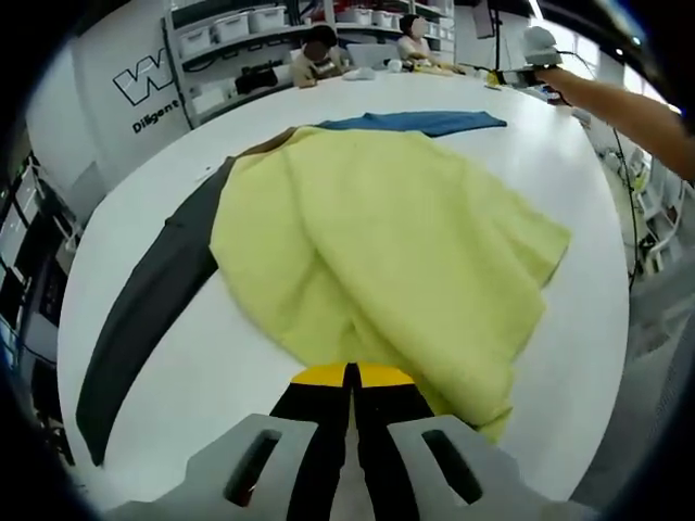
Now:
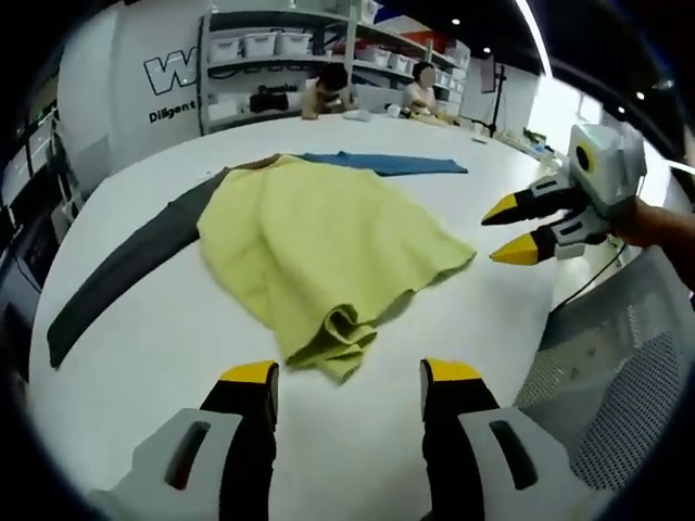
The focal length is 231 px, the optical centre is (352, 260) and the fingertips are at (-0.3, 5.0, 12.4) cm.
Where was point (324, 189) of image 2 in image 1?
[372, 163]
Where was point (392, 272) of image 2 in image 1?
[513, 276]
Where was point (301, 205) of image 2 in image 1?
[355, 192]
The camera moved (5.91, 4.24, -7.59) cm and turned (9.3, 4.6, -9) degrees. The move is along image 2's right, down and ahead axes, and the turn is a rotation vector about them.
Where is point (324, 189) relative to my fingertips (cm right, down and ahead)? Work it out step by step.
Same point in image 1: (372, 163)
Lens distortion: too large to triangulate
Depth by eye ≈ 32.3 cm
Right of the camera ≈ -4.1 cm
Down from the camera ≈ -10.3 cm
Offset = (right, down, depth) - fingertips = (-4.1, -10.3, 32.3) - (-0.3, 5.0, 12.4) = (-3.8, -15.3, 19.9) cm
Is that point where the fingertips would close? no
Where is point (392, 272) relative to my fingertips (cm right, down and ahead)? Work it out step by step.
Same point in image 1: (513, 276)
Lens distortion: too large to triangulate
Depth by eye ≈ 20.1 cm
Right of the camera = (x - centre x) × depth / focal length = (392 - 352) × 20.1 / 231 = 3.5 cm
Down from the camera = (y - centre y) × depth / focal length = (272 - 260) × 20.1 / 231 = 1.0 cm
Offset = (right, down, depth) - fingertips = (3.5, 1.0, 20.1) - (-0.3, 5.0, 12.4) = (3.8, -4.0, 7.7) cm
Is that point where the fingertips would close? no
